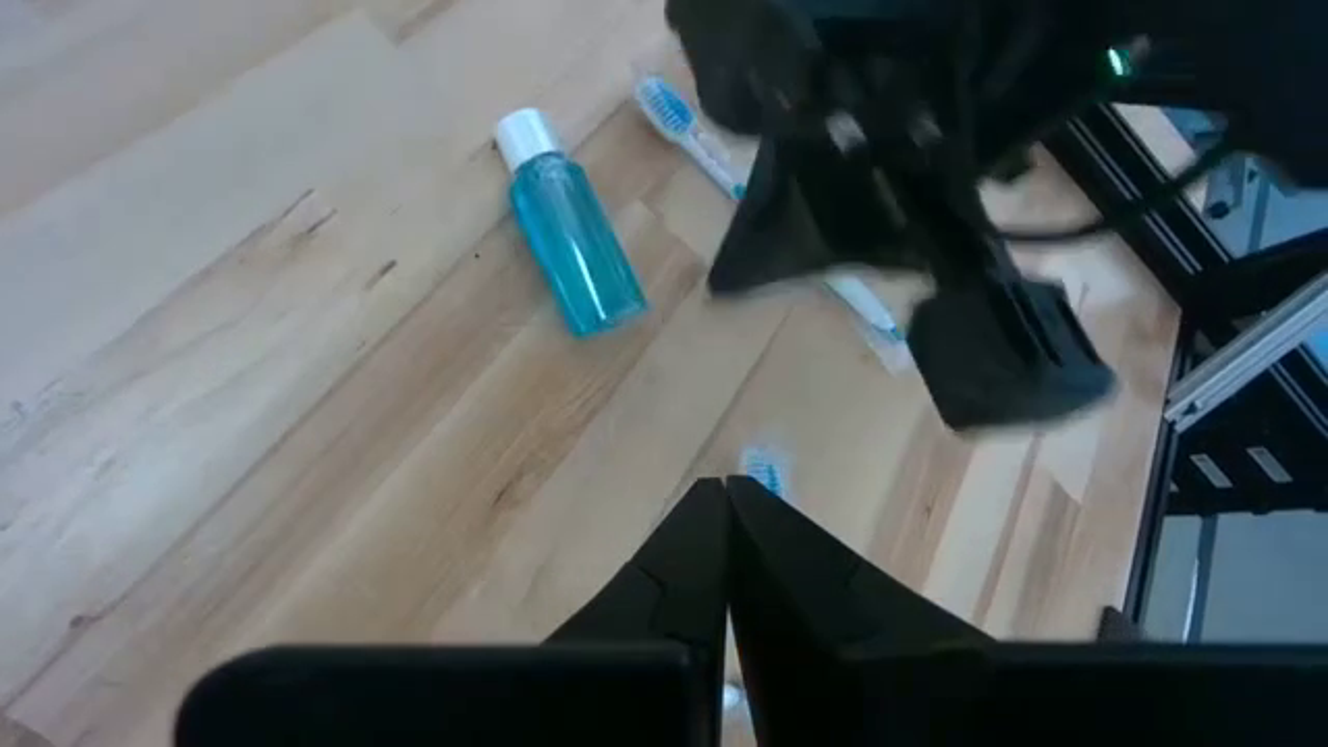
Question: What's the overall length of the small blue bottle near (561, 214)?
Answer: Approx. 9.2 cm.

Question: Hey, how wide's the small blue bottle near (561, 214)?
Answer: Approx. 3.1 cm.

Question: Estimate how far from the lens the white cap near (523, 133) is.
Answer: Approx. 26.2 cm.

